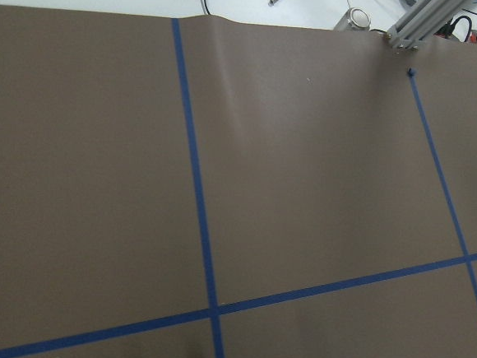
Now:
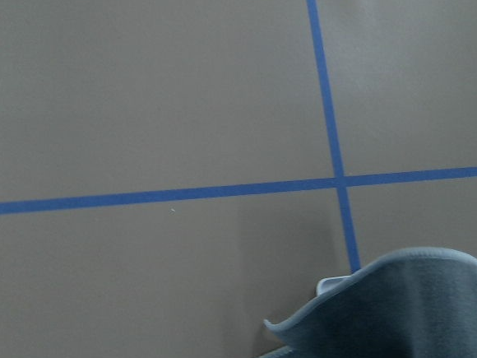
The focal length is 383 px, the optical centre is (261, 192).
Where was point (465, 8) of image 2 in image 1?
[319, 151]
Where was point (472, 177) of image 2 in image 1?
[327, 295]
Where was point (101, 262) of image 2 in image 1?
out of view
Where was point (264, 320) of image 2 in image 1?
out of view
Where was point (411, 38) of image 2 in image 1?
[277, 181]
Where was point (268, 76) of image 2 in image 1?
[157, 226]
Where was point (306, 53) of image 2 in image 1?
[190, 202]
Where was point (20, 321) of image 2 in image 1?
out of view
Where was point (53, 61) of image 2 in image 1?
out of view
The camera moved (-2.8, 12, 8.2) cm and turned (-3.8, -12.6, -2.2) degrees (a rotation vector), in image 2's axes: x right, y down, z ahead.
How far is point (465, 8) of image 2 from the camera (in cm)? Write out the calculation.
In image 1: (319, 151)
Lens distortion: small
Without the rotation = (319, 151) rotated by (3.8, 12.6, 2.2) degrees = (413, 126)
Disparity in y = 126 - 8 = 118 px
Pixels from centre = 126 - 192 = -66 px
Depth = (focal length * move down - pixels from centre * move ahead) / disparity = (383 * 12 - (-66) * 8.2) / 118 = (4596 - (-541.2)) / 118 = 5137.2 / 118 = 43.5 cm
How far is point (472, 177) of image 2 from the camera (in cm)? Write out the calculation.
In image 1: (327, 295)
Lens distortion: small
Without the rotation = (327, 295) rotated by (3.8, 12.6, 2.2) degrees = (413, 278)
Disparity in y = 278 - 177 = 101 px
Pixels from centre = 278 - 192 = 86 px
Depth = (focal length * move down - pixels from centre * move ahead) / disparity = (383 * 12 - 86 * 8.2) / 101 = (4596 - 705.2) / 101 = 3890.8 / 101 = 38.5 cm
